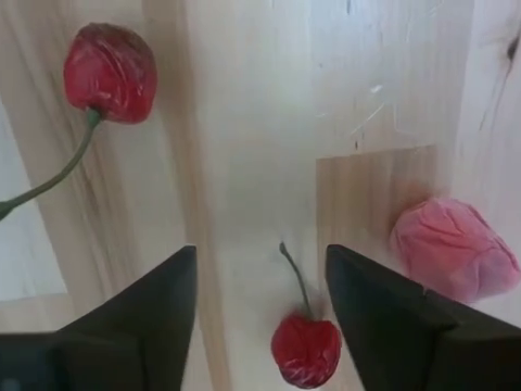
### Is the pink berry at (455,250) on the gripper's right or left side?
right

### Compute the depth of the pink berry at (455,250) in camera coordinates.
10 centimetres

